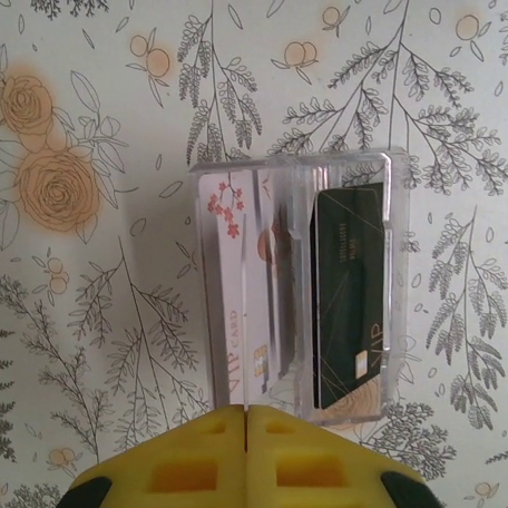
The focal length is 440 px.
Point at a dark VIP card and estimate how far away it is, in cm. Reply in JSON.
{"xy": [347, 223], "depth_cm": 16.2}
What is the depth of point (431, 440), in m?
0.22
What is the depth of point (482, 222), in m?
0.19
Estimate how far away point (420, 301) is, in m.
0.20
